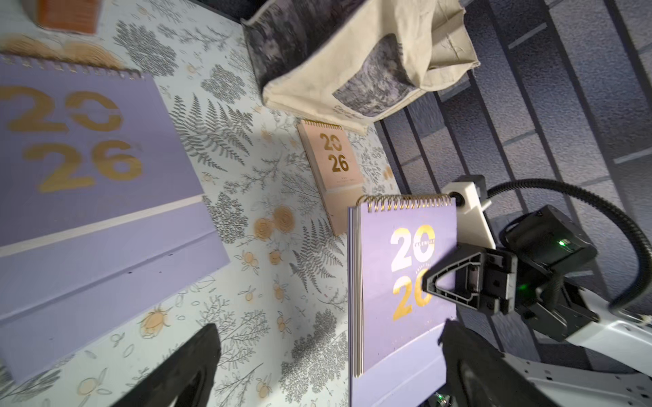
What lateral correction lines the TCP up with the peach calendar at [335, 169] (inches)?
0.5 to the right
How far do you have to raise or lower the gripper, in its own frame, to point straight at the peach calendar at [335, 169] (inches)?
2.7 down
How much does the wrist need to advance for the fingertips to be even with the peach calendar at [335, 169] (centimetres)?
38.5
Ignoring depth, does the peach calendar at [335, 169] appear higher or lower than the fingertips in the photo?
higher
